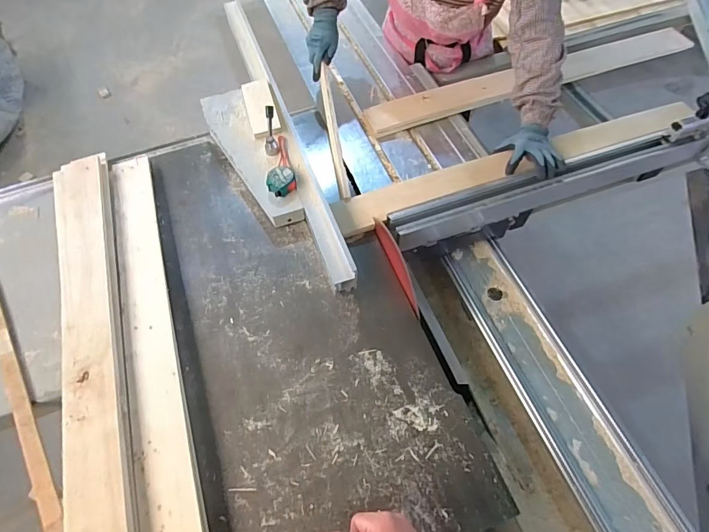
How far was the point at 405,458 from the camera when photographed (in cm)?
70.3

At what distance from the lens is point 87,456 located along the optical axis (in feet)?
1.955

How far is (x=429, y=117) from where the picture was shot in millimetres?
1117

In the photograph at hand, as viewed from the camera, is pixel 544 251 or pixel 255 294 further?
pixel 544 251

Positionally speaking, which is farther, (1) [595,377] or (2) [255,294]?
(1) [595,377]

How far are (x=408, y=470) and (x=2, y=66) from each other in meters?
2.185

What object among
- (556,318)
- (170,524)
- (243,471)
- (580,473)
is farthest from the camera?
(556,318)

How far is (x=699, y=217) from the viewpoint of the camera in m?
1.592

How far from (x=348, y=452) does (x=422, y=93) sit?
91.7 cm

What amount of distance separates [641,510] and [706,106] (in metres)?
0.855

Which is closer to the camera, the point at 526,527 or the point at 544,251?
the point at 526,527

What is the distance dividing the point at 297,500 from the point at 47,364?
52.0 centimetres

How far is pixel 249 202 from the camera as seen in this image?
96.6 cm

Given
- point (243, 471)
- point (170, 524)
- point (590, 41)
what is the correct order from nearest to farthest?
point (170, 524)
point (243, 471)
point (590, 41)

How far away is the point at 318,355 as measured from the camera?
0.795 meters

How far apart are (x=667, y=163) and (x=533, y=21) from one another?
490 mm

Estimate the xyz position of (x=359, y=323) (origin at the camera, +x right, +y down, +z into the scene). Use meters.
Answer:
(0.008, 0.113, 0.830)

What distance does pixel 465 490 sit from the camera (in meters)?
0.683

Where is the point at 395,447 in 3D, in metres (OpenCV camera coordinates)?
(0.067, 0.304, 0.711)

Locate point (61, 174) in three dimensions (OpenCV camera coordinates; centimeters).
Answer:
(-65.3, -20.3, 87.9)

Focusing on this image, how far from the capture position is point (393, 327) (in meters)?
0.824

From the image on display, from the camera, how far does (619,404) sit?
173.1 centimetres

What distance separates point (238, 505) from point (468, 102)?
1.058 metres
